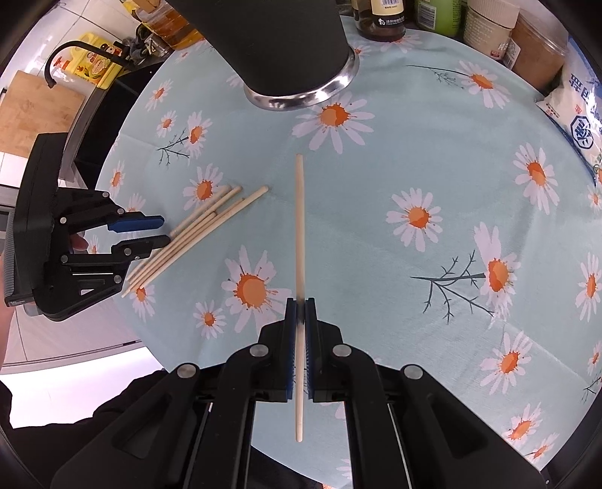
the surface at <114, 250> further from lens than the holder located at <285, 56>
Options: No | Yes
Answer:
Yes
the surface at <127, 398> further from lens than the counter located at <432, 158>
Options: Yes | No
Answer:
No
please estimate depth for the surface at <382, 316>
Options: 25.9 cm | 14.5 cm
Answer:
14.5 cm
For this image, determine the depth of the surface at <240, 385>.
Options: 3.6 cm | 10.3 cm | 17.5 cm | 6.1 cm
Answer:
6.1 cm
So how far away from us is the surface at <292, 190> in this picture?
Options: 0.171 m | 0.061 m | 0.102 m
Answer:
0.171 m
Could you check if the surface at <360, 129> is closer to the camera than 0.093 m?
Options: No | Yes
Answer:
No
